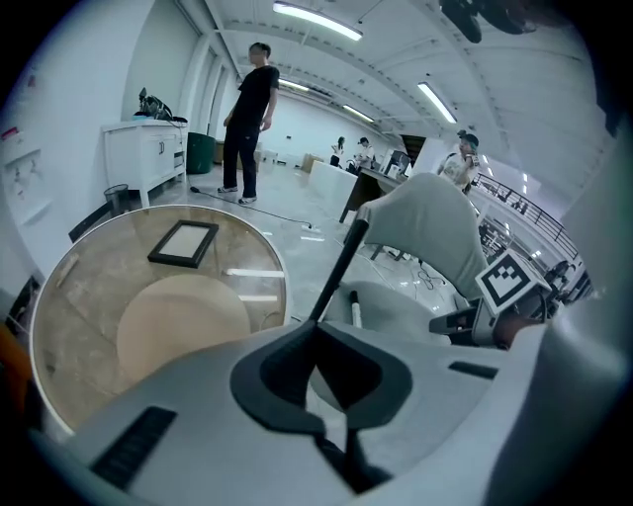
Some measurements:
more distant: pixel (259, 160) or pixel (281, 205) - pixel (259, 160)
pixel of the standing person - (247, 119)
